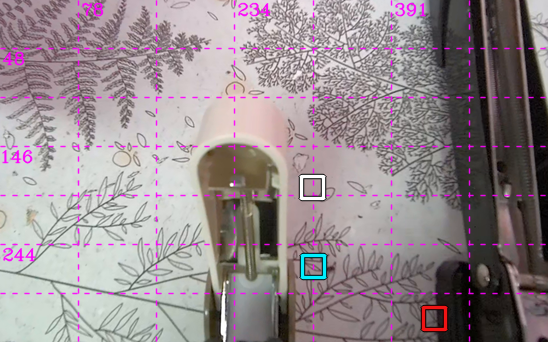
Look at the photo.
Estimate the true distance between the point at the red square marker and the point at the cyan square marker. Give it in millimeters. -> 43
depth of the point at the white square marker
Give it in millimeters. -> 145
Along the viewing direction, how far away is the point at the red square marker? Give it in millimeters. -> 131
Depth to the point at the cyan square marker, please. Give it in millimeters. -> 136
